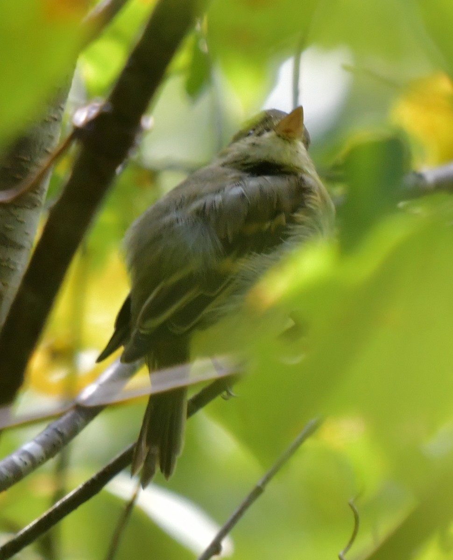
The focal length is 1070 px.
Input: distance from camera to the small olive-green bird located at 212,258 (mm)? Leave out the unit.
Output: 350
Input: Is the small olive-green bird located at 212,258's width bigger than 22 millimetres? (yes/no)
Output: Yes.
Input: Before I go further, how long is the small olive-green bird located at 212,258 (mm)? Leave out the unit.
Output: 136
